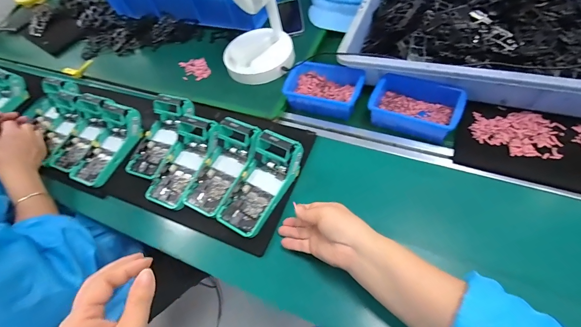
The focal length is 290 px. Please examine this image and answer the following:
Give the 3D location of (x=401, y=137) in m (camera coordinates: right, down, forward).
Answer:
(0.204, -0.047, 0.539)

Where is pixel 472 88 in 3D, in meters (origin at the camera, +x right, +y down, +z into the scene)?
(0.317, -0.130, 0.512)

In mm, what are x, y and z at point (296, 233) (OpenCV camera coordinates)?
(9, 108, 447)

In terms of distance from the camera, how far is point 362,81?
57.5 centimetres

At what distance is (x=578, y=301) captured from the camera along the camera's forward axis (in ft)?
1.275

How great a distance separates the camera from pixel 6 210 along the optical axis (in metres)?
0.447

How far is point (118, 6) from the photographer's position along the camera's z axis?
0.826m

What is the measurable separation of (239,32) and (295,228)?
0.549 m

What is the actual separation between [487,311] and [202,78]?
0.656 m

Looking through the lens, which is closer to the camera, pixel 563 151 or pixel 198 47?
pixel 563 151

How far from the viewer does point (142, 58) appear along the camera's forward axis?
2.527 feet

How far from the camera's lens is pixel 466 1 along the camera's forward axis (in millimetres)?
625

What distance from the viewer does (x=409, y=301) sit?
313mm

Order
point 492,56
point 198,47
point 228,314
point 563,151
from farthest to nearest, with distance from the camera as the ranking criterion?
point 228,314 → point 198,47 → point 492,56 → point 563,151

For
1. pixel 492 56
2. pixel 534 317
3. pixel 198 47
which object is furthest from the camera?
pixel 198 47

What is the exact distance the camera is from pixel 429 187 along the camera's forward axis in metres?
0.506

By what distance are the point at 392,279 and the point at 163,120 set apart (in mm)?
505

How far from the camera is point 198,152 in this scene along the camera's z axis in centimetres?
56.7

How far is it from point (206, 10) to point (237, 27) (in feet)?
0.296

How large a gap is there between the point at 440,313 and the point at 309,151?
0.329 m

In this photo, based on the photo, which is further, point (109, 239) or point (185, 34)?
point (185, 34)

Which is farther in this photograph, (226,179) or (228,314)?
(228,314)

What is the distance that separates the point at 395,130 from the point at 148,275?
461 millimetres
